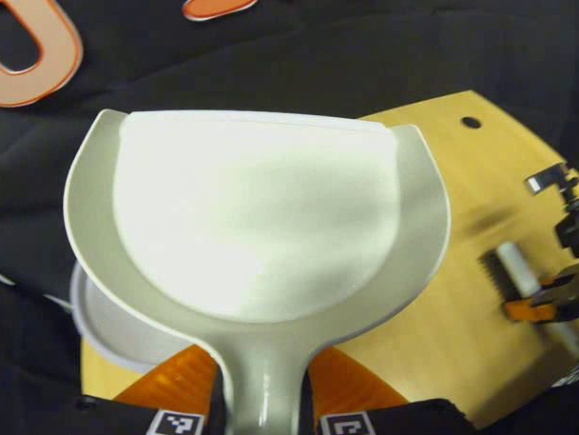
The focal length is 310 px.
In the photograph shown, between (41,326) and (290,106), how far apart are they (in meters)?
0.924

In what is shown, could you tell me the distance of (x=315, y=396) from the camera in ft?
0.286

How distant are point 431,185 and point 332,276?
7.8 cm

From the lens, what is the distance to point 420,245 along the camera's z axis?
0.477ft

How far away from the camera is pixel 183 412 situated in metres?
0.073

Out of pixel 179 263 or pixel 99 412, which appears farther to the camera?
pixel 179 263

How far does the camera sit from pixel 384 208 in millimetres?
172

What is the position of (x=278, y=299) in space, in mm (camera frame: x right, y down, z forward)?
(-5, 47, 149)

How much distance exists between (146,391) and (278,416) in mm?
47

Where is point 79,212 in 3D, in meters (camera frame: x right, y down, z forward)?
(-0.100, -0.002, 0.121)

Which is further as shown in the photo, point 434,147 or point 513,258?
point 434,147

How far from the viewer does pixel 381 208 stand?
172 millimetres

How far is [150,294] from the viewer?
0.131m

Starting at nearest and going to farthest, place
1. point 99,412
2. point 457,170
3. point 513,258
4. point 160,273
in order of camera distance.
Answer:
point 99,412, point 160,273, point 513,258, point 457,170

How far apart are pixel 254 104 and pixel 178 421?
1.746ft

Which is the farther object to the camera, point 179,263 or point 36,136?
point 36,136

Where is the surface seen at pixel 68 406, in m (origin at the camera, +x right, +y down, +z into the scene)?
(-0.063, 0.066, 0.056)

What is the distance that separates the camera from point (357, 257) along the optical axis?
161 mm

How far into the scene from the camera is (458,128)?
1.794ft

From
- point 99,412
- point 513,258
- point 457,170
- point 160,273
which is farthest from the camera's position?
point 457,170

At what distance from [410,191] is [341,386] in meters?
0.124

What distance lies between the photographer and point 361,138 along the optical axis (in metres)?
0.180

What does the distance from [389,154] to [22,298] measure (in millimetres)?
964
